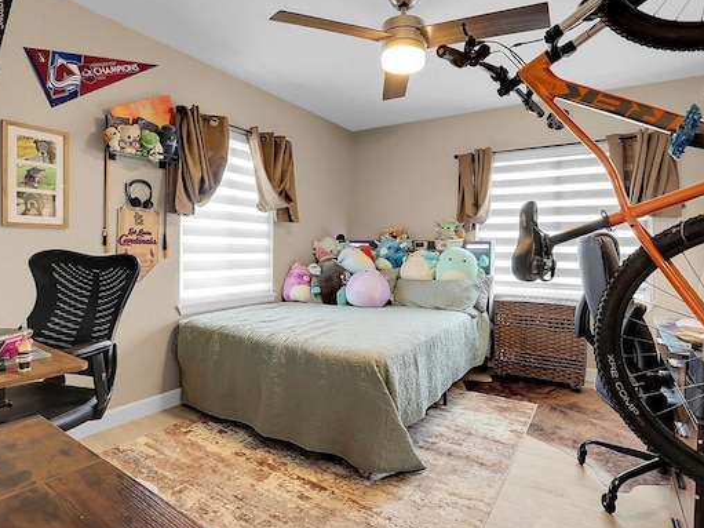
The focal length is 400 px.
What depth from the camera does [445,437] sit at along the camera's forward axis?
2434 millimetres

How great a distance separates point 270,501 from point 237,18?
2707 mm

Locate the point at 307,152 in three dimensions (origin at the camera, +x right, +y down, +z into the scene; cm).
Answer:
(-46, -117, 417)

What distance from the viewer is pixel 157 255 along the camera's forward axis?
283 centimetres

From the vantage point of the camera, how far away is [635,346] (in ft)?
5.26

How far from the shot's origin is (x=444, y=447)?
2319 millimetres

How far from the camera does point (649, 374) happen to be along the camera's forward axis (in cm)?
163

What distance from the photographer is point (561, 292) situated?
3.68m

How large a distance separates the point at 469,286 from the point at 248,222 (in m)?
2.01

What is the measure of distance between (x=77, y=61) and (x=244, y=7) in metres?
1.04

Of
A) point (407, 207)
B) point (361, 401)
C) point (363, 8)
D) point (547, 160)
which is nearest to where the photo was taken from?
point (361, 401)

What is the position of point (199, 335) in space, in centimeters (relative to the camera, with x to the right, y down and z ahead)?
(-106, 50, 277)

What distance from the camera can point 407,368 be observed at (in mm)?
2171

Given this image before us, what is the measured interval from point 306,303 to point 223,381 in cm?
124

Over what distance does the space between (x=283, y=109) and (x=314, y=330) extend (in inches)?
92.7

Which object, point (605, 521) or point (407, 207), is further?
point (407, 207)

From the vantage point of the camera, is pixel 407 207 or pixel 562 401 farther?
pixel 407 207

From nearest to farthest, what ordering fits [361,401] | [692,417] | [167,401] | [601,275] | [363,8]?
[692,417], [601,275], [361,401], [363,8], [167,401]

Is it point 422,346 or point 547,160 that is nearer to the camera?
point 422,346

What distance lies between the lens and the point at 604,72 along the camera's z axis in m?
3.09

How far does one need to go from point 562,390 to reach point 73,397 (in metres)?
3.39

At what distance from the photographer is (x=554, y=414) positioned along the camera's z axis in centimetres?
281

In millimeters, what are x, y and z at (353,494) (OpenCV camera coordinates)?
(7, 1085, 1879)
